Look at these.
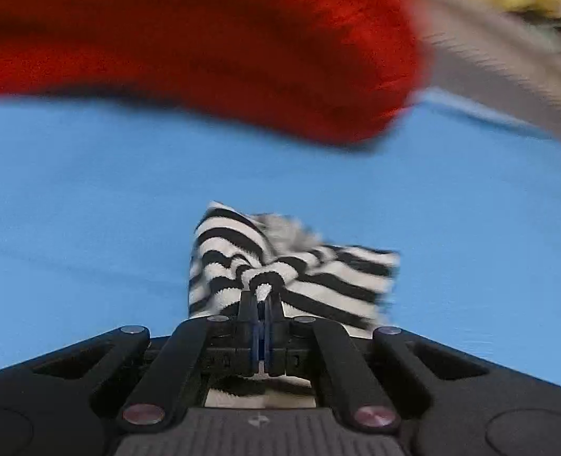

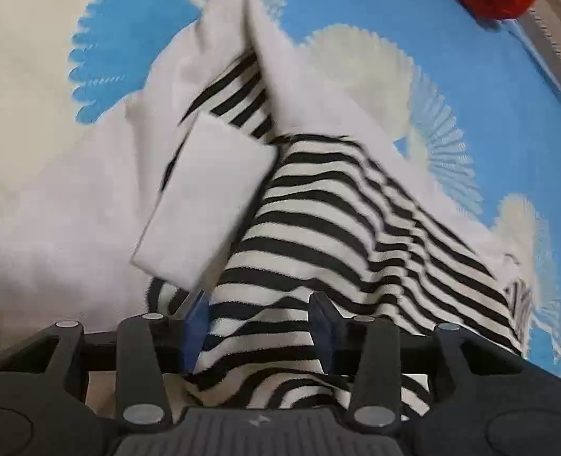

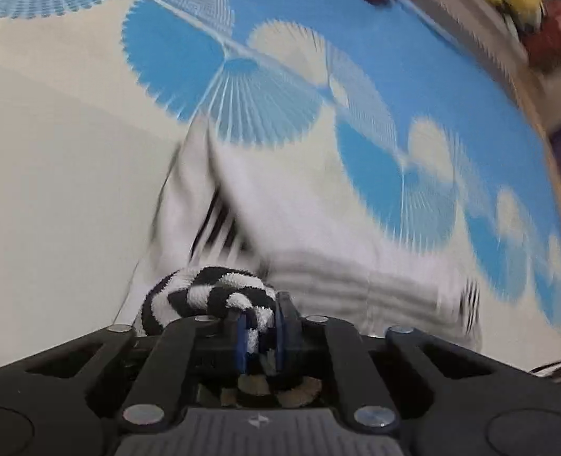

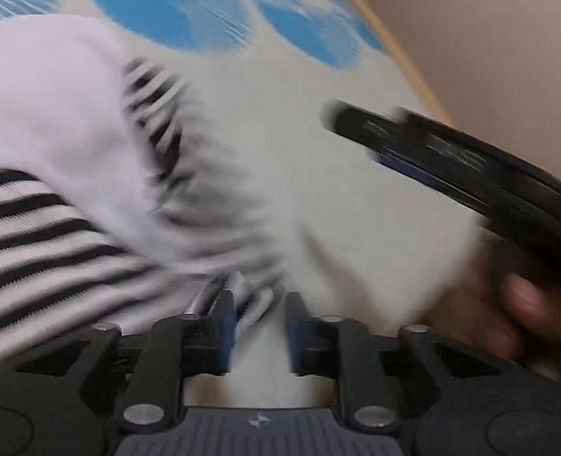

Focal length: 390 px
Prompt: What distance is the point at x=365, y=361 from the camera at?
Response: 0.080 m.

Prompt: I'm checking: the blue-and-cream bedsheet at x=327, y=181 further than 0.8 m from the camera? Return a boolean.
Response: false

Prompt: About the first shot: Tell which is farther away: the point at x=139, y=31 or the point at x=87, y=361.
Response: It would be the point at x=139, y=31.

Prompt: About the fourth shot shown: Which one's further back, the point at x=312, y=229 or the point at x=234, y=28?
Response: I'd go with the point at x=234, y=28.

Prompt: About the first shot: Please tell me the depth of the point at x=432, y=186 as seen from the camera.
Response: Maybe 0.392 m.

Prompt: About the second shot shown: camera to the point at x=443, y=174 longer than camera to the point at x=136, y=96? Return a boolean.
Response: true

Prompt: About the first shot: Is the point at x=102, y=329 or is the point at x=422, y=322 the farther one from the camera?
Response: The point at x=422, y=322 is further away.

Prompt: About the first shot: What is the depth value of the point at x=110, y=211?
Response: About 0.256 m.

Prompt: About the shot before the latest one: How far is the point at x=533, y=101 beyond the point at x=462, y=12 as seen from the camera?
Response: Estimated 0.210 m.

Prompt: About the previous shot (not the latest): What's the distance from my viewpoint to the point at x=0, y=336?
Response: Around 0.206 m.

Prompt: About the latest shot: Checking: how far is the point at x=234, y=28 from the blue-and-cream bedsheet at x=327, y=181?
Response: roughly 0.251 m

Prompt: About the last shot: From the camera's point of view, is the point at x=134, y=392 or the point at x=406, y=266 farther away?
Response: The point at x=406, y=266 is farther.

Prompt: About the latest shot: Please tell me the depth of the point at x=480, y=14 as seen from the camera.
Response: I'd estimate 0.880 m.

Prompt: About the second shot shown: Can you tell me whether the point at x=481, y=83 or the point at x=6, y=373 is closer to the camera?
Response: Should be the point at x=6, y=373.

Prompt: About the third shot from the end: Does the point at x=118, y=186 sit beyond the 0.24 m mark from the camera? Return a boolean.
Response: false

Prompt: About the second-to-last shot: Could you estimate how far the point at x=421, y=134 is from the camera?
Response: About 0.631 m.

